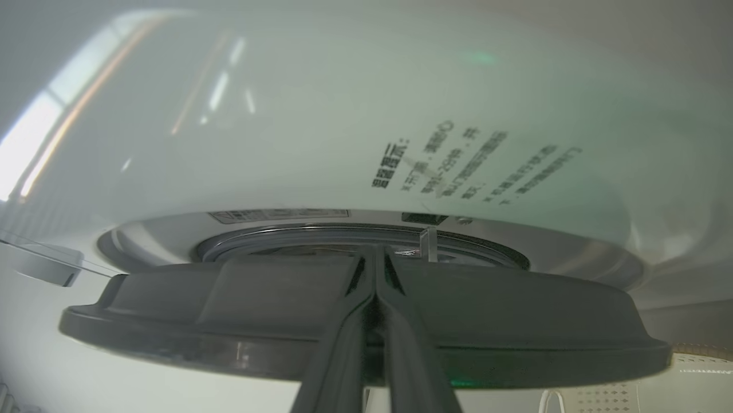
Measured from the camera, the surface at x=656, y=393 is 35.1 cm away.
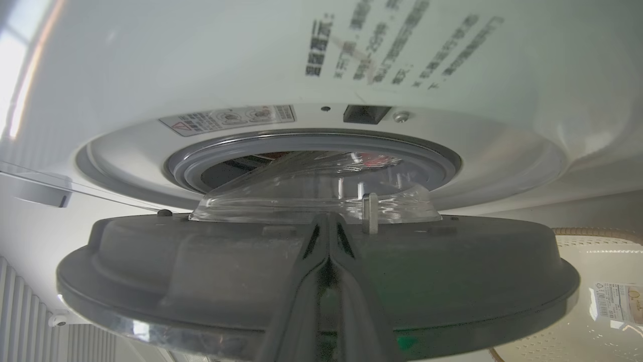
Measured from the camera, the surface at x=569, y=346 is 35.7 cm away.
